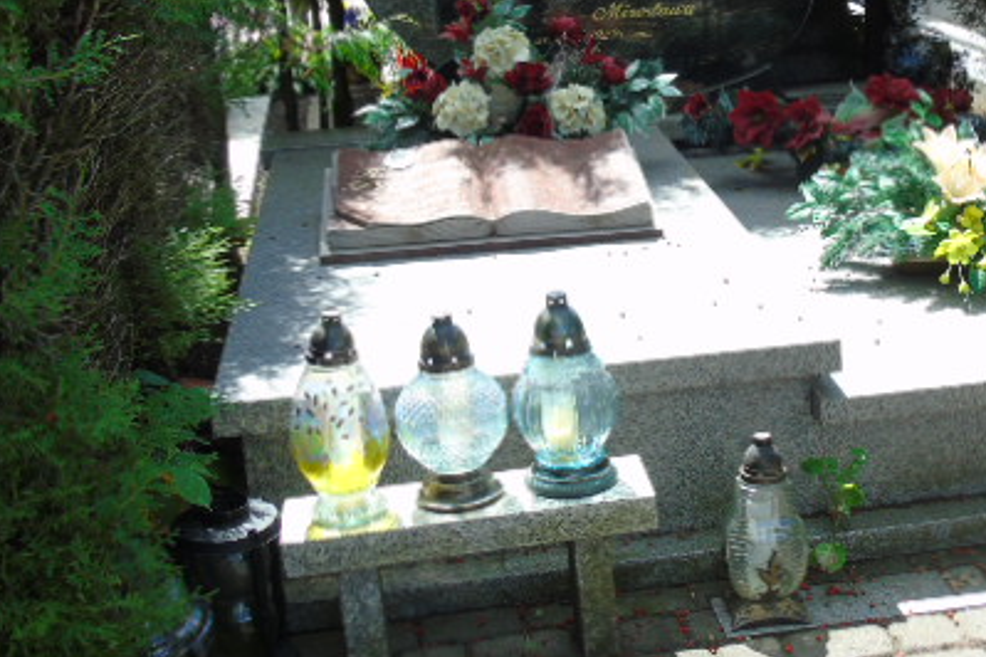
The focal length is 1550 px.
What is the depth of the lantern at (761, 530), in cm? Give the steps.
Opposite edges: (767, 431), (767, 628)
Physical size ≈ 34.1 cm
Size in pixels = 628 - 431 = 197 px
Depth = focal length × physical size / size in pixels = 1550 × 34.1 / 197 = 268.3 cm
